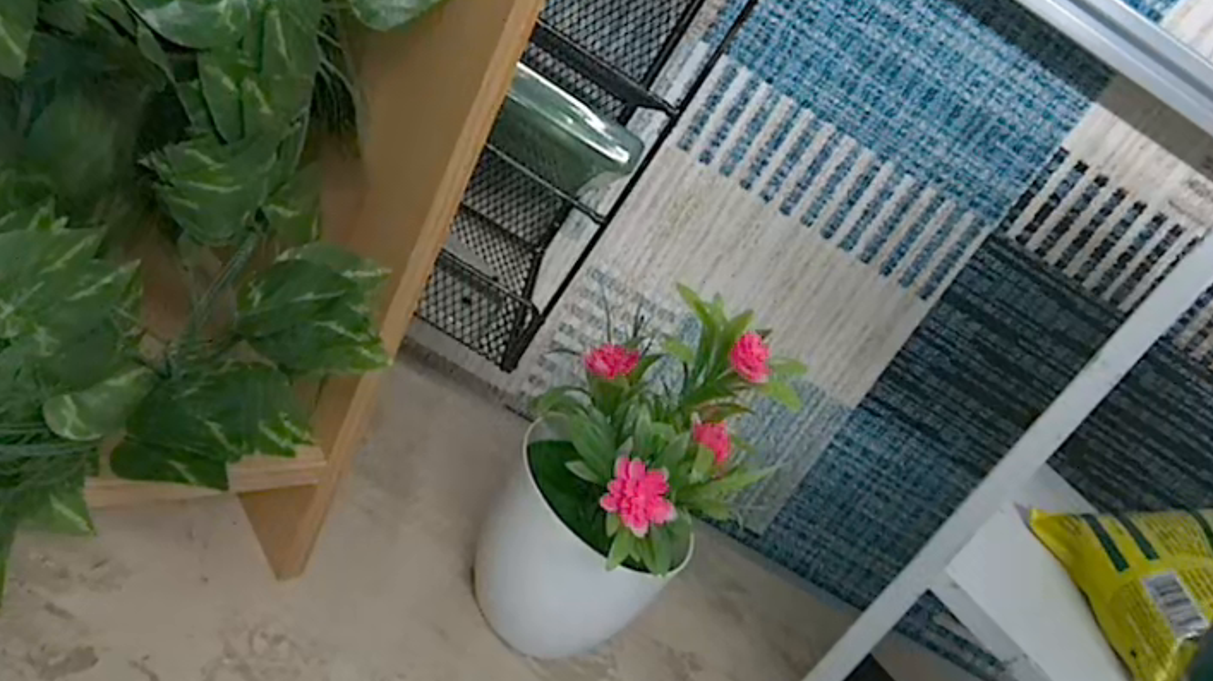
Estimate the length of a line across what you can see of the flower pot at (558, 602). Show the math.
Actual span ~ 8.0 cm
Edge pixels: (484, 528), (618, 630)
Apparent span = sqrt((618 - 484)**2 + (630 - 528)**2) = 168 px
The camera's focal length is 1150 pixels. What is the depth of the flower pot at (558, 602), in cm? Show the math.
Depth = focal length * actual span / apparent span = 1150 * 8.0 / 168 = 54.8 cm
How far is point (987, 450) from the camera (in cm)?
76.3
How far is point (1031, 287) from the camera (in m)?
0.716
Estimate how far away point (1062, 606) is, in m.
0.531
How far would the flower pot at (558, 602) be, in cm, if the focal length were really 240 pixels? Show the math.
Depth = focal length * actual span / apparent span = 240 * 8.0 / 168 = 11.4 cm
